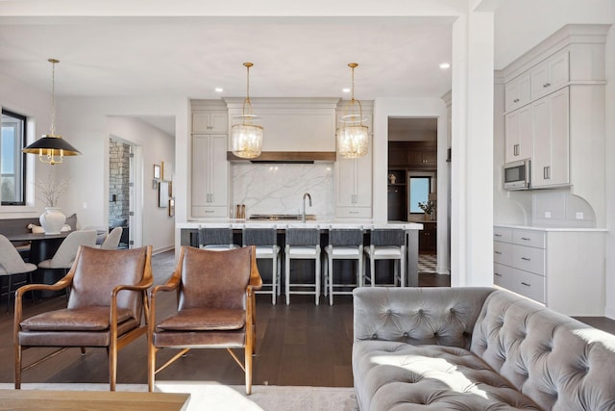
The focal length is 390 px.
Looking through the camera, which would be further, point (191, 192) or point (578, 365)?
point (191, 192)

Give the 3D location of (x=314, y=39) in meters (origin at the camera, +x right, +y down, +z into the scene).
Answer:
(0.08, -1.84, 4.31)

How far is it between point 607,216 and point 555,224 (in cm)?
74

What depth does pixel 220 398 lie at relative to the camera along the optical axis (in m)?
2.24

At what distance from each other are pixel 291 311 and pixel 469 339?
7.81ft

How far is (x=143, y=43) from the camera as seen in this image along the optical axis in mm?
4453

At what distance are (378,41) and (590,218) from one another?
301cm

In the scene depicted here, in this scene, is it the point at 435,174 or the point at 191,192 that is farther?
the point at 435,174

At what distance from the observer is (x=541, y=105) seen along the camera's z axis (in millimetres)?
4535

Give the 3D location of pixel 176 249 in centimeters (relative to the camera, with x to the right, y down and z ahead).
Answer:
(-204, 69, 600)

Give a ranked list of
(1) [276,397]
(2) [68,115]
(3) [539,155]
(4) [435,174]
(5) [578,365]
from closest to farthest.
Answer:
(5) [578,365] < (1) [276,397] < (3) [539,155] < (2) [68,115] < (4) [435,174]

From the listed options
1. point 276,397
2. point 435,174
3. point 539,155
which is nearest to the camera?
point 276,397

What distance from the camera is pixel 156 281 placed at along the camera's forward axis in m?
5.67

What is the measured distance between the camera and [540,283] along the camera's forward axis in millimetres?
4078

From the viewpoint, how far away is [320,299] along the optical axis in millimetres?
4664

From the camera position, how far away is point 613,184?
3.89 meters

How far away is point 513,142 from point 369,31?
2529 mm

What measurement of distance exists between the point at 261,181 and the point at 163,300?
310 cm

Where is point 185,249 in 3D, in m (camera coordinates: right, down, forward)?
(-0.89, 0.32, 2.84)

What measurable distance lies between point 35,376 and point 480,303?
2.80m

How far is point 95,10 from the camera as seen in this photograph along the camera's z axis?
9.77 ft

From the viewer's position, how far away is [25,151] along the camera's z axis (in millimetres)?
4812

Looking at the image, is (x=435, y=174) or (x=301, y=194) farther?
(x=435, y=174)
